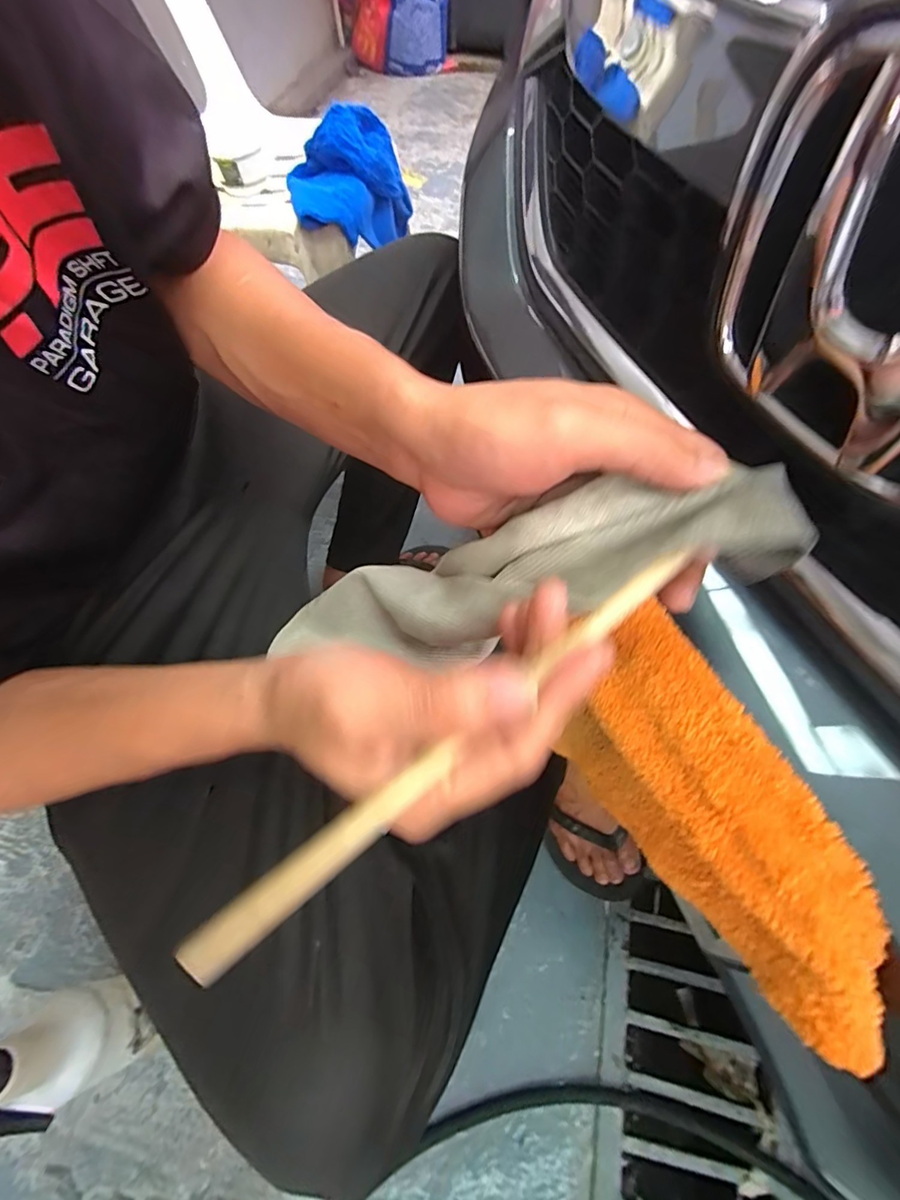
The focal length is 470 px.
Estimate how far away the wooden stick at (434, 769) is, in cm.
17.3
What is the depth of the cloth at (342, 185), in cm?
68.7
